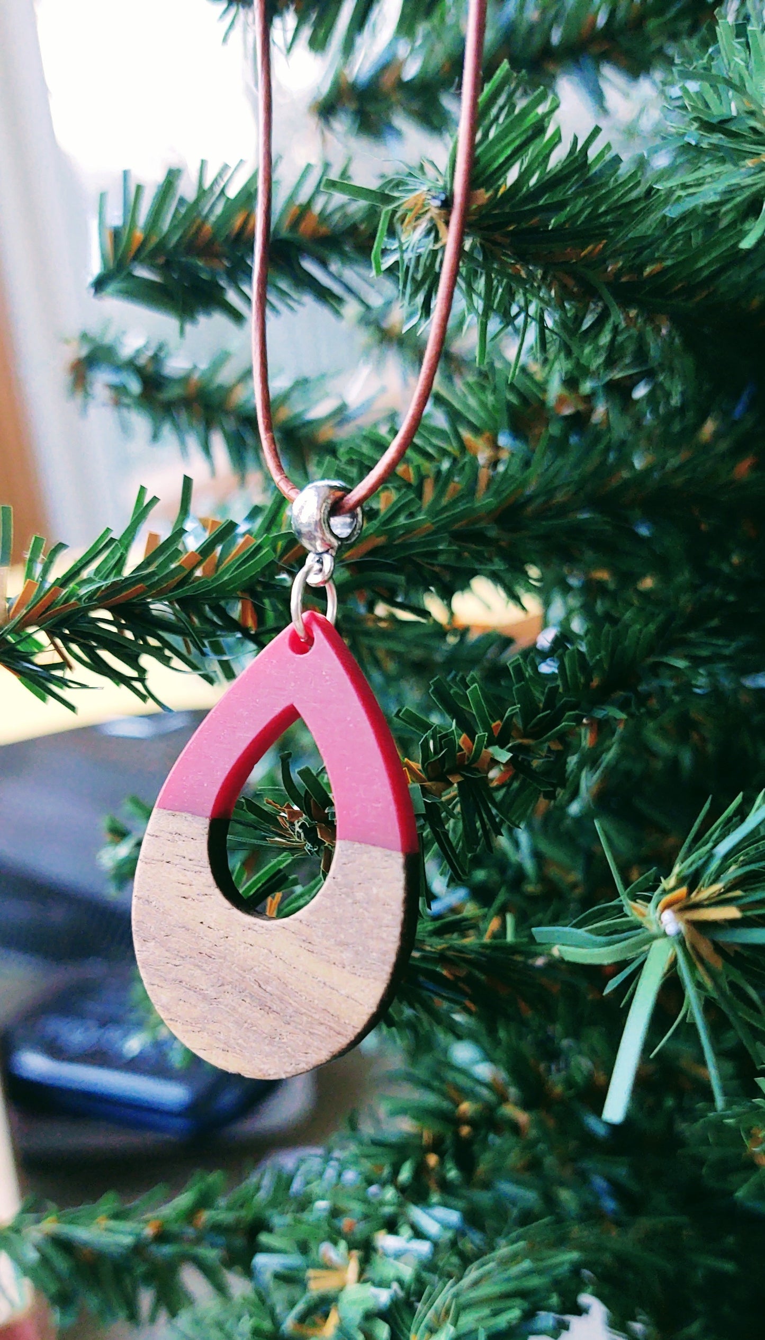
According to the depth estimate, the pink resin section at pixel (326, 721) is 0.117 meters from the camera.
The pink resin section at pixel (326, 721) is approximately 0.018 meters in width.
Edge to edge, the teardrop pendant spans 0.022 meters.
